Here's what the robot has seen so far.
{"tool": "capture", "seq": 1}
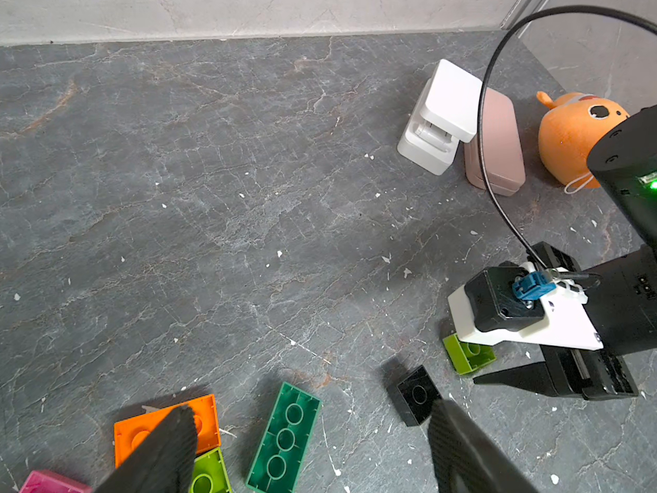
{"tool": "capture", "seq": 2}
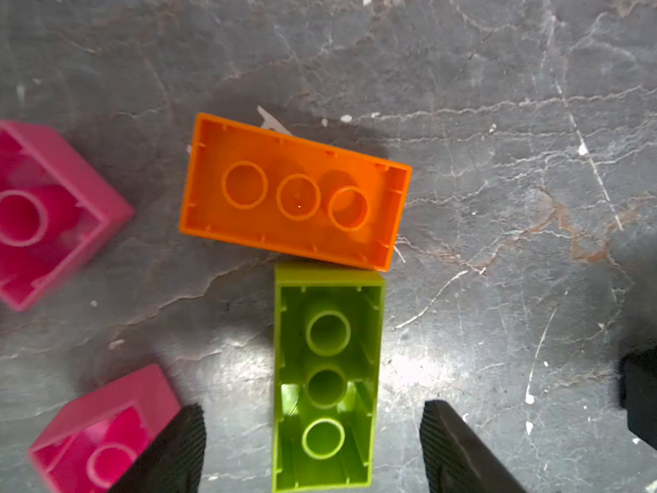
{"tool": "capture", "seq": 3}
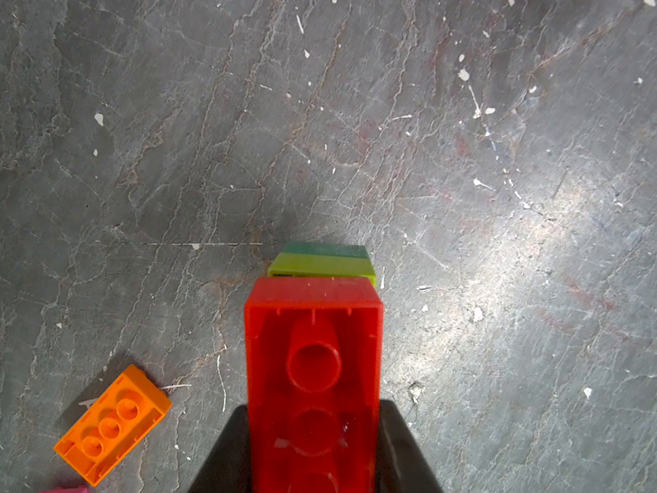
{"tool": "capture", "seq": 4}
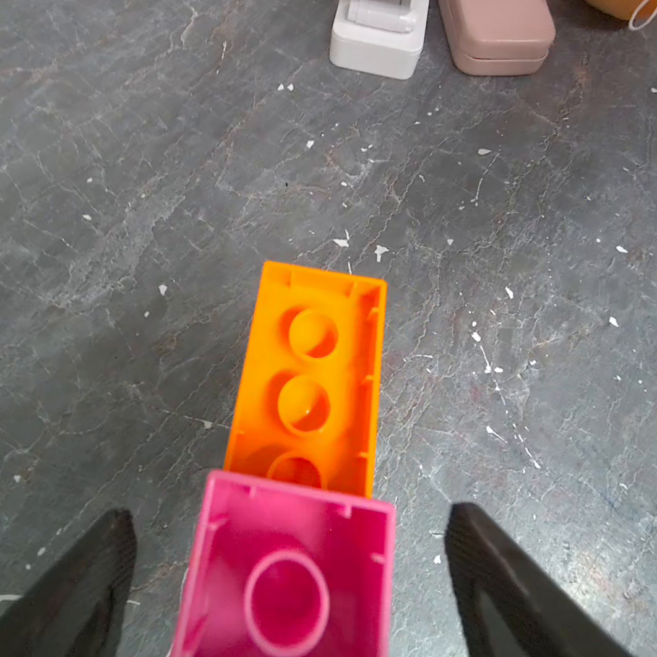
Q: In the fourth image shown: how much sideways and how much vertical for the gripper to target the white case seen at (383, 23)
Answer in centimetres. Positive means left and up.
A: [-6.6, +11.9]
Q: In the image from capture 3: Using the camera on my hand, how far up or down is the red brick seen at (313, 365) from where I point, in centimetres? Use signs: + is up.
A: +2.9
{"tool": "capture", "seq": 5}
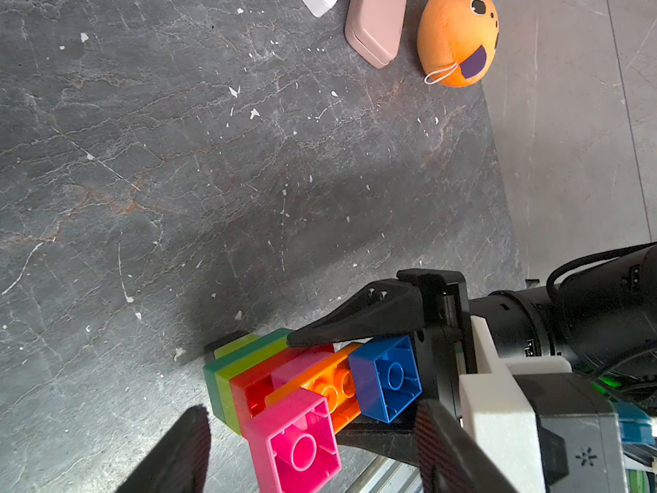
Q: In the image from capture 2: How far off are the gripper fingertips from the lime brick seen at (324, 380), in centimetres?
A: 1.5
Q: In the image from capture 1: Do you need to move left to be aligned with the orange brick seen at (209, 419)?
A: yes
